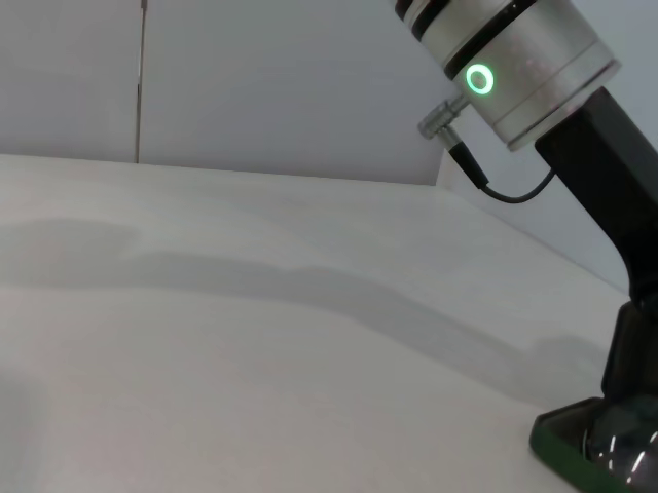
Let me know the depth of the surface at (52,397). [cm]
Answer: 32.2 cm
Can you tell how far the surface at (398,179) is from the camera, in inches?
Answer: 35.5 in
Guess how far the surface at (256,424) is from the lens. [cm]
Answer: 33.3 cm
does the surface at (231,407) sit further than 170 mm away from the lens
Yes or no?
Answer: Yes
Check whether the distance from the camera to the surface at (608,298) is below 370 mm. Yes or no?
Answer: No
